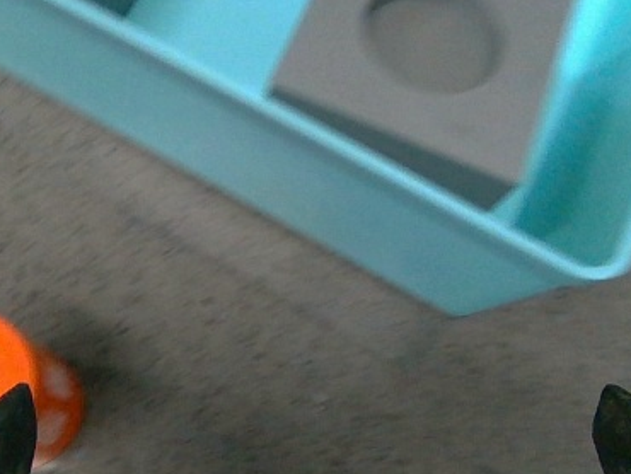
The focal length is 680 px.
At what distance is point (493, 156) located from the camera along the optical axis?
0.232 meters

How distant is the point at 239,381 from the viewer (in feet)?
0.891

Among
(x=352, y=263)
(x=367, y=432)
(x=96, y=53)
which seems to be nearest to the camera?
(x=96, y=53)

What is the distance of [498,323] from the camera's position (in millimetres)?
299

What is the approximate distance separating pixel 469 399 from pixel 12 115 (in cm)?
23.3

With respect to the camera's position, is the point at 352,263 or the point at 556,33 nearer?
the point at 556,33

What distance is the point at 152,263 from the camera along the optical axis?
11.09 inches

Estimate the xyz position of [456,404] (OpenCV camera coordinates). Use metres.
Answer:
(0.057, 0.069, 0.284)

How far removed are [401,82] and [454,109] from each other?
0.072ft

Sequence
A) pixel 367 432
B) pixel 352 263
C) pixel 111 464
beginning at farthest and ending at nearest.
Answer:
pixel 352 263, pixel 367 432, pixel 111 464

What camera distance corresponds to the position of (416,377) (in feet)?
0.934

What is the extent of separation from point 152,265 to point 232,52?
111 mm

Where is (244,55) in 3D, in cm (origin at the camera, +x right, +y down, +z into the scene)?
(-3.4, -8.6, 32.0)

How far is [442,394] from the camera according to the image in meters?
0.284

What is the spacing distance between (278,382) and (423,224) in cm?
9.5

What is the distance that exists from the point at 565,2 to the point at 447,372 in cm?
14.9

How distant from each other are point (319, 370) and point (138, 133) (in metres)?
0.124

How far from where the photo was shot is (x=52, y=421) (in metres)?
0.212

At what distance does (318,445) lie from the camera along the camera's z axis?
0.881 ft

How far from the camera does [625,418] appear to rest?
0.320 feet

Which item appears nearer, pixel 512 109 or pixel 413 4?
pixel 512 109

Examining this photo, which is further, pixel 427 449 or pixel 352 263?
pixel 352 263

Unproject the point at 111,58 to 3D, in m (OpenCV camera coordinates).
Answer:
(-0.069, -0.060, 0.225)
